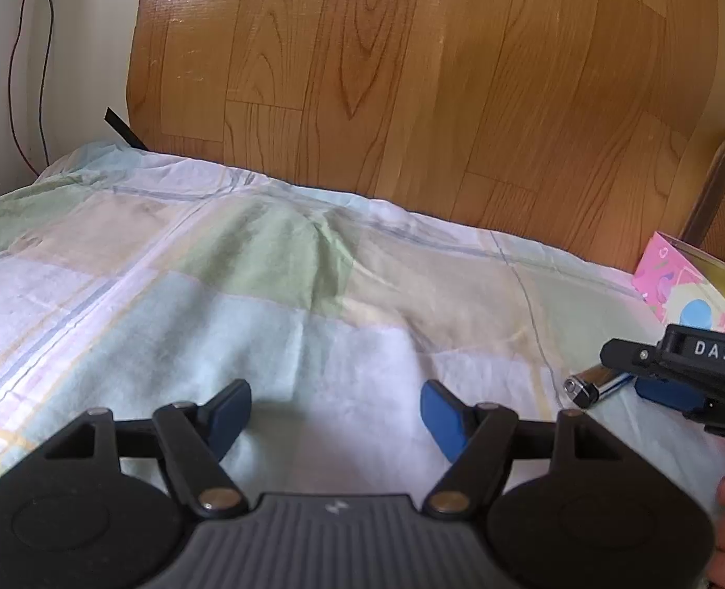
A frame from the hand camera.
shallower of the bedsheet at (187, 294) and the spot at pixel (614, 26) - the bedsheet at (187, 294)
the spot at pixel (172, 62) distance to camera - 34.4 centimeters
distance from the bedsheet at (187, 294) to the spot at pixel (538, 201) - 36.2 centimeters
